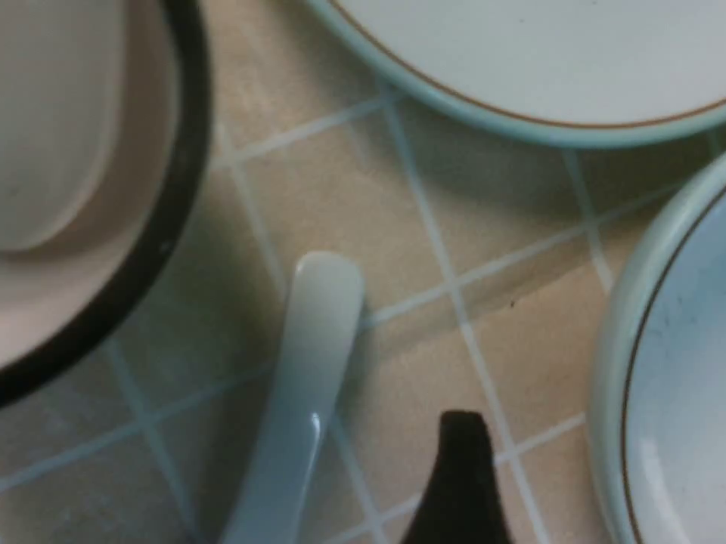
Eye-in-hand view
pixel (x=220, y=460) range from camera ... 0.17 metres
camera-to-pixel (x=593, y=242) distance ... 0.18 metres
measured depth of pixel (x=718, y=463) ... 0.19 metres
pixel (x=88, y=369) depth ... 0.16 metres
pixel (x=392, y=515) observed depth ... 0.17 metres
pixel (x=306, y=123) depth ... 0.16 metres
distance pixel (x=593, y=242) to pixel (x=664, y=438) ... 0.06 metres
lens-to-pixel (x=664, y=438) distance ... 0.18 metres
